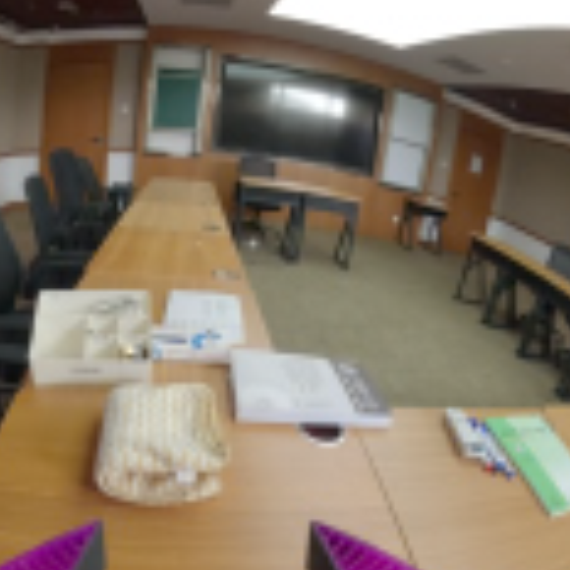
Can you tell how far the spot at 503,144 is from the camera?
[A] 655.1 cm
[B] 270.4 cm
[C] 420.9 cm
A
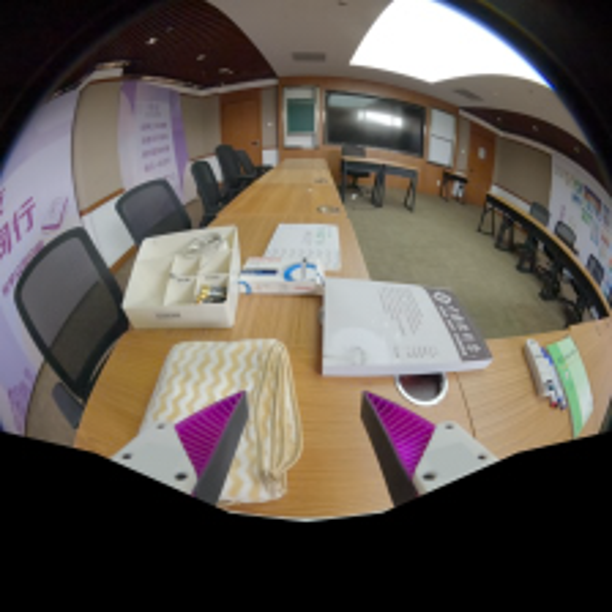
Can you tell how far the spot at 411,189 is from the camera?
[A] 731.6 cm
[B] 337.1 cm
B
